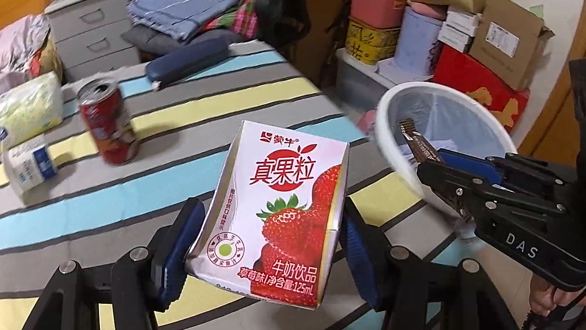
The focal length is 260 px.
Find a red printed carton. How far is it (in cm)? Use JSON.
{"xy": [267, 241], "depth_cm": 8.6}
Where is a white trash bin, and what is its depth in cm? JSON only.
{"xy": [441, 111], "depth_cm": 37.0}
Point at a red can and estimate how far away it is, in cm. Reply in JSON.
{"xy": [105, 115], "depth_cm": 20.5}
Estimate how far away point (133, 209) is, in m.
0.209
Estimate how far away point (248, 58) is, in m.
0.431
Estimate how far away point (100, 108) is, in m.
0.200
